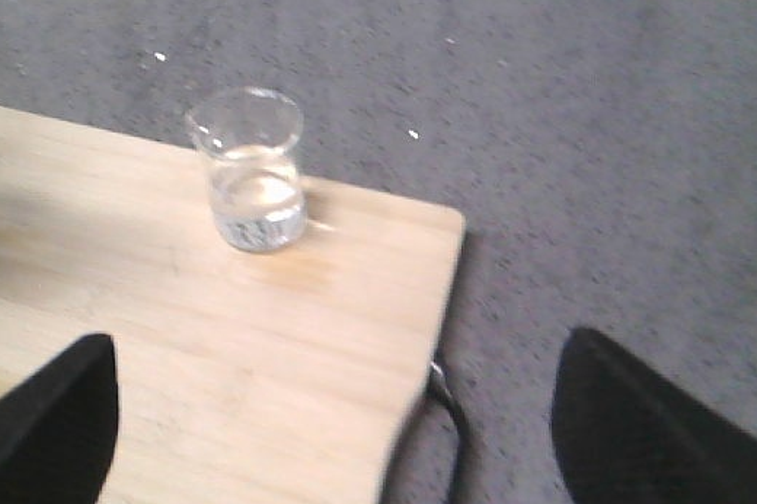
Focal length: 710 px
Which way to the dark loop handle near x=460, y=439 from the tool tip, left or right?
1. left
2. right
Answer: 2. right
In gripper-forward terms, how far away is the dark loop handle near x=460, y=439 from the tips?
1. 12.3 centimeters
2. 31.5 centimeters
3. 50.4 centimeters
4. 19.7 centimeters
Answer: 1. 12.3 centimeters
